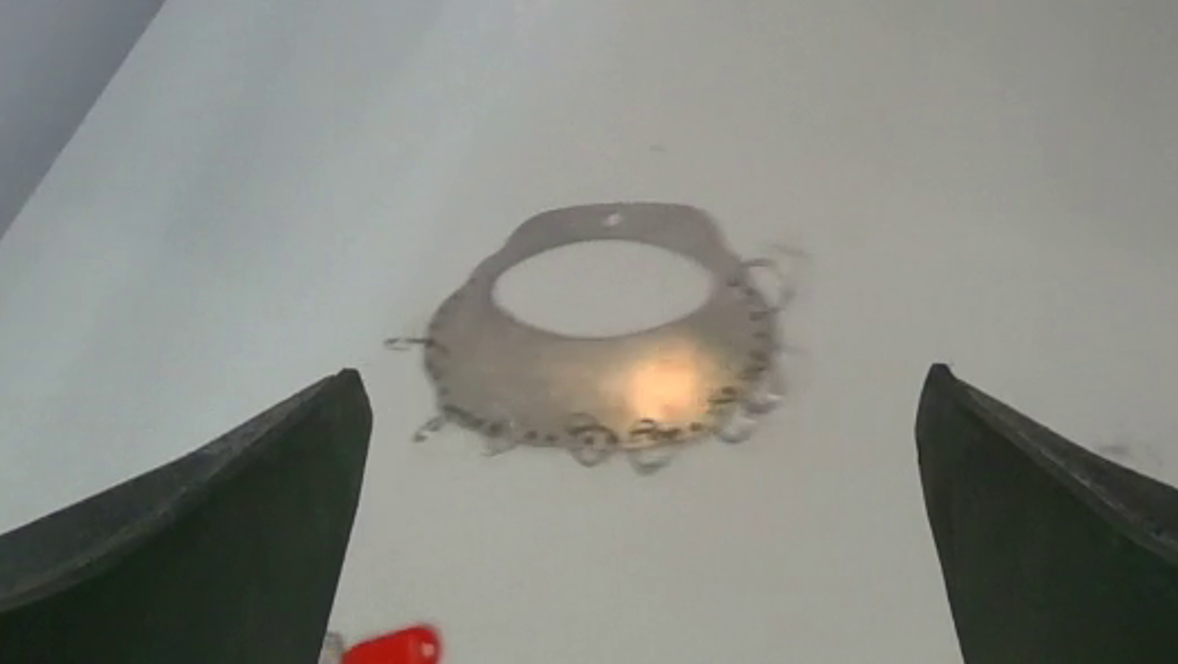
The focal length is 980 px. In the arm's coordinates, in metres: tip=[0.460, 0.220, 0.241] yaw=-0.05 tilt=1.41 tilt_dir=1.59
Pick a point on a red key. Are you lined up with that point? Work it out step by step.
Red key: pixel (391, 660)
Going straight down, the gripper lands at: (900, 628)
Error right in the image ≈ -0.210 m
Error up in the image ≈ 0.000 m
Image right, in the arm's axes = (cos(yaw), sin(yaw)) = (cos(-0.05), sin(-0.05)) = (0.999, -0.050)
Image up, in the arm's axes = (-sin(yaw), cos(yaw)) = (0.050, 0.999)
Move = error right × image right + error up × image up = -0.210 × (0.999, -0.050) + 0.000 × (0.050, 0.999) = (-0.210, 0.011) m
New position = tip + move = (0.460, 0.220) + (-0.210, 0.011) = (0.250, 0.231) m
Distance to move = √((-0.210)² + 0.011²) = 0.210 m
Lined up (within 0.02 m)? 0.210 ≥ 0.02, so no
